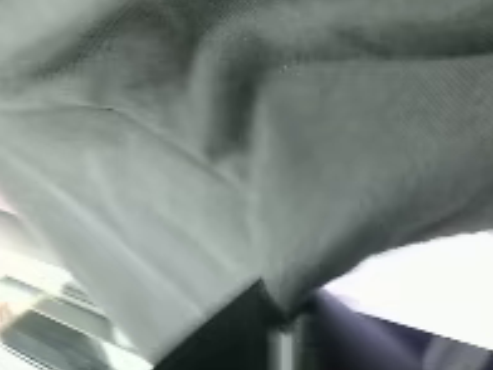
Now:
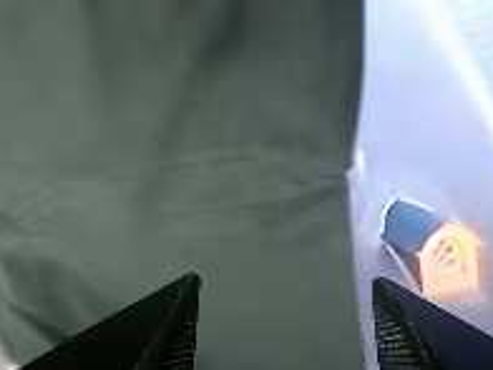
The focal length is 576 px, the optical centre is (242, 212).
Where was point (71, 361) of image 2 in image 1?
on the gripper
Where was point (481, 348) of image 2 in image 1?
on the gripper
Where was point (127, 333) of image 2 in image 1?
on the gripper
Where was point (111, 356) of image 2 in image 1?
on the gripper
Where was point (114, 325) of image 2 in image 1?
on the gripper
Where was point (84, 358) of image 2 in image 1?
on the gripper
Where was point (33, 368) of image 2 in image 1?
on the gripper
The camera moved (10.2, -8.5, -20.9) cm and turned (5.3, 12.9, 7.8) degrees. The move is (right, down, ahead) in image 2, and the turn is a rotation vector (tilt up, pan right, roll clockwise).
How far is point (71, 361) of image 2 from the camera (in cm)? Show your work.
Match in image 1: it moves with the camera, so can't triangulate
Depth by eye ≈ 11.4 cm
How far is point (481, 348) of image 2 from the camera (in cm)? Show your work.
Match in image 1: it moves with the camera, so can't triangulate
Depth by eye ≈ 12.2 cm
